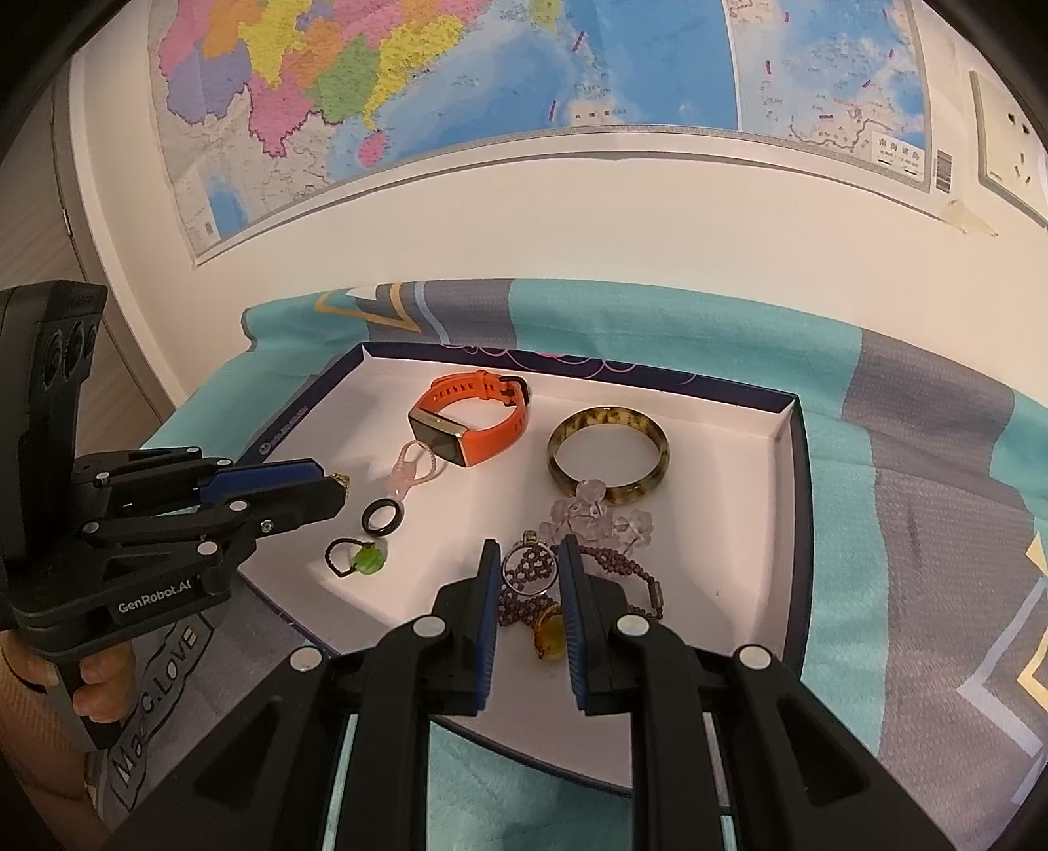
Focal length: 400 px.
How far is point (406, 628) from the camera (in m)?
0.077
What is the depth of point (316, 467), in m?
0.168
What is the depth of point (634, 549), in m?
0.159
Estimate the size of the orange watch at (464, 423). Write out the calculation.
Physical span ~ 6.2 cm
Edge pixels: (437, 456), (504, 375)
Span in pixels = sqrt((504 - 437)**2 + (456 - 375)**2) = 105 px
